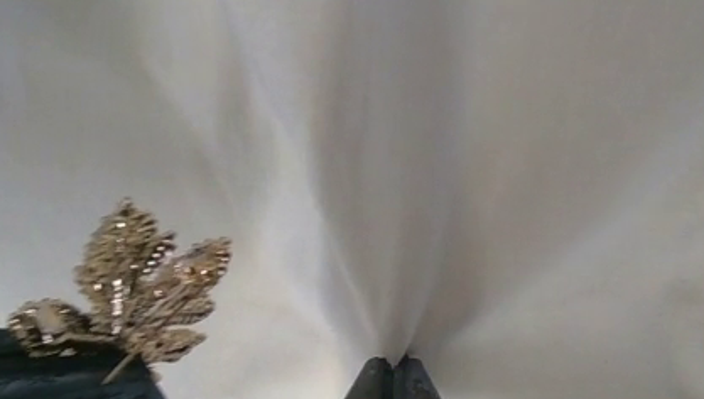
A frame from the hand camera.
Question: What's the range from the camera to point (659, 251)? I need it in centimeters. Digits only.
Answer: 16.1

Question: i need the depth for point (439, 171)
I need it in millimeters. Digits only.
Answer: 170

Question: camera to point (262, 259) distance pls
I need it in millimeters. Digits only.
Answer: 190

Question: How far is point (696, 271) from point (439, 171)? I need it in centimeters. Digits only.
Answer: 6.2

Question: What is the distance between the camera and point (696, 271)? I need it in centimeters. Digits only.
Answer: 15.9

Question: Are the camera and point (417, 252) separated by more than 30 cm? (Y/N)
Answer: N.

